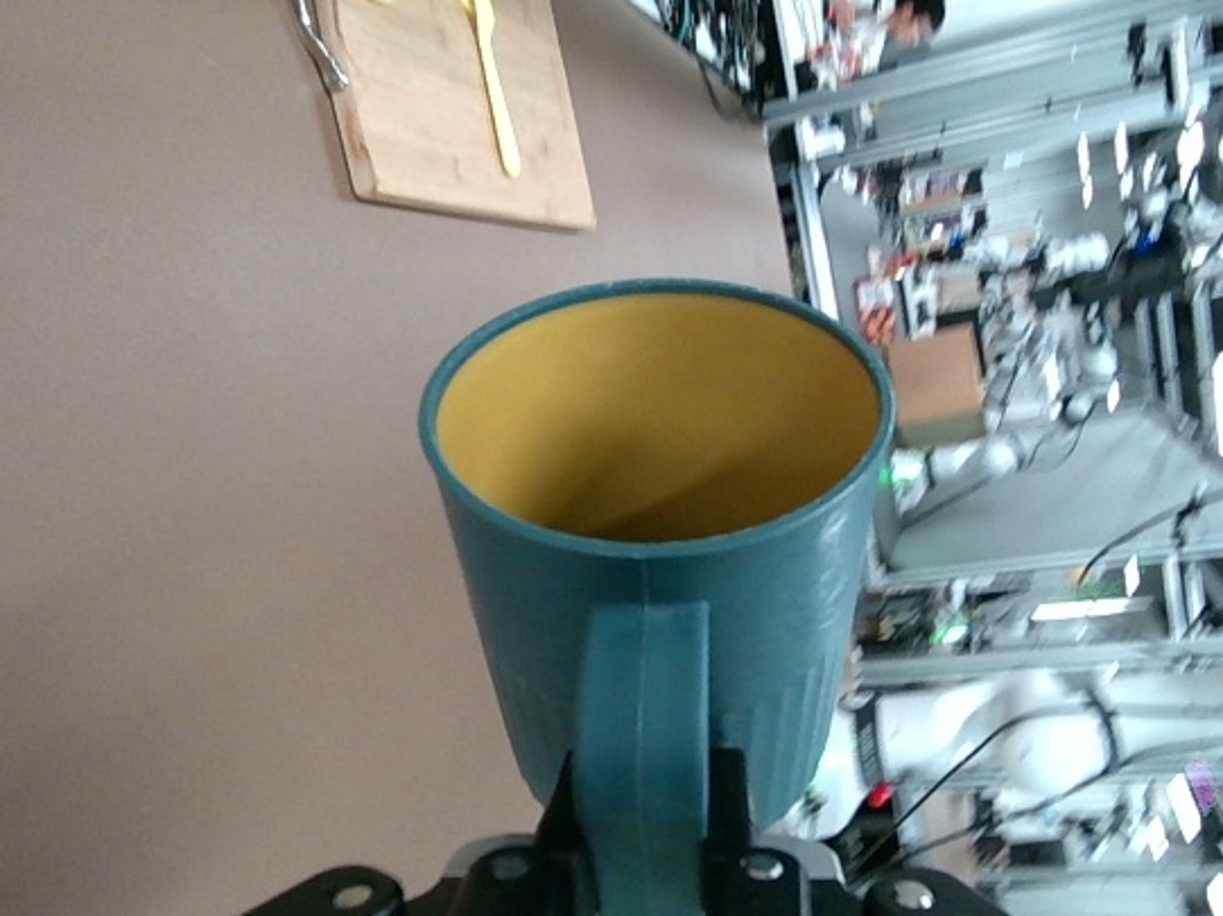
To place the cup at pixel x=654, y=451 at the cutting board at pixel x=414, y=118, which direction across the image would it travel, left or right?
Left
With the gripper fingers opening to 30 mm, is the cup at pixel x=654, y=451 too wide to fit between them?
Yes
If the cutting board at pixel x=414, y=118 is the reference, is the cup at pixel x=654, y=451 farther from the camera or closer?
Closer
